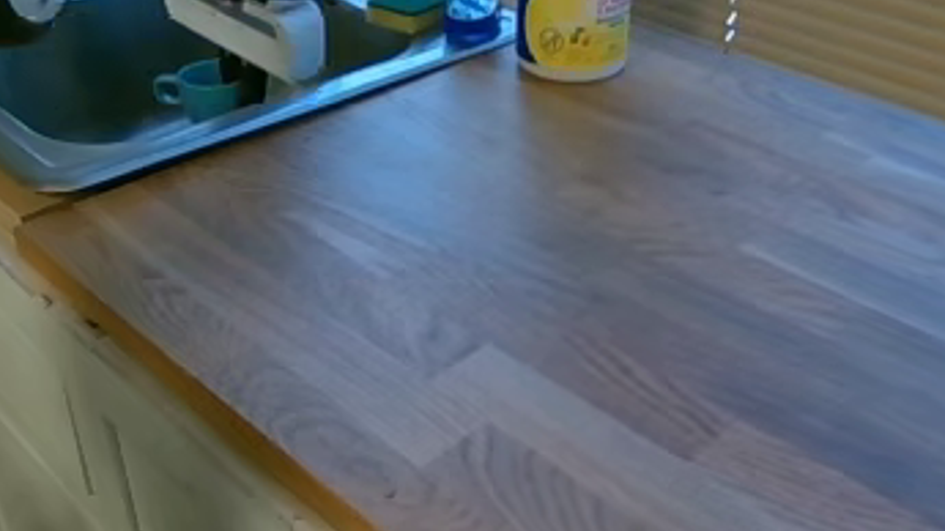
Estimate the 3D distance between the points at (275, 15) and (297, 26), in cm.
2.2
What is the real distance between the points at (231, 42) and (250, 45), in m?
0.03
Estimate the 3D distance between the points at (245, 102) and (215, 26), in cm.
8.3
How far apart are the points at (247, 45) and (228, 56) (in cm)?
5.1
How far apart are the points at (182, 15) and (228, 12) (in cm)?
7.9
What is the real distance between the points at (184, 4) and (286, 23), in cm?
16.3
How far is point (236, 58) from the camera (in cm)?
108.5
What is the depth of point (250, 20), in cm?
103.4
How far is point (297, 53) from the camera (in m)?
1.00
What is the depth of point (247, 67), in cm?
107.8
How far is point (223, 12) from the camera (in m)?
1.05
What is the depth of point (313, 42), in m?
1.01
